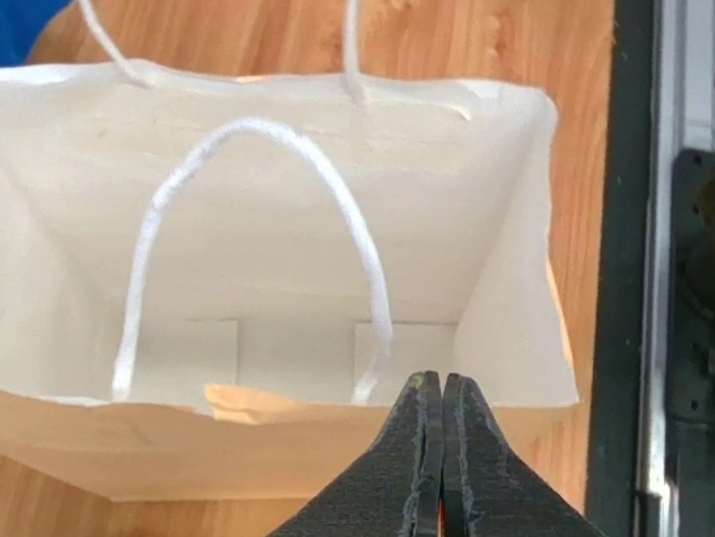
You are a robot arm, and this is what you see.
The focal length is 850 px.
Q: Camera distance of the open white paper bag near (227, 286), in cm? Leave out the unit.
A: 49
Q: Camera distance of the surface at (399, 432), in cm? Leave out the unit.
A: 11
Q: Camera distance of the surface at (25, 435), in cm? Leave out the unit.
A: 31
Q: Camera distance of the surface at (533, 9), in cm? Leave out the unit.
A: 65
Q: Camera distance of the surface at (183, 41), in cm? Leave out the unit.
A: 63
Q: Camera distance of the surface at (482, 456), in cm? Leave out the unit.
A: 10
